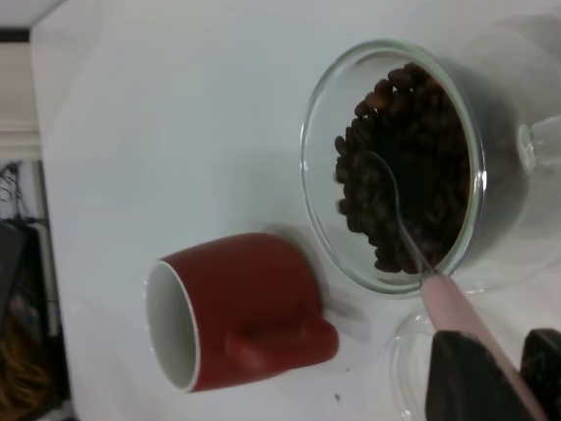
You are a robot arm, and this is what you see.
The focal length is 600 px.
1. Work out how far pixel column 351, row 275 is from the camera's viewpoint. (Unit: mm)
230
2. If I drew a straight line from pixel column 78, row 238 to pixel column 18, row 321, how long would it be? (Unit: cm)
89.6
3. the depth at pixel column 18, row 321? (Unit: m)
1.555
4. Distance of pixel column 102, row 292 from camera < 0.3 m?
No
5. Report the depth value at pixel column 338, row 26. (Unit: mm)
331
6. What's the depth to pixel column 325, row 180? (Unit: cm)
24.4
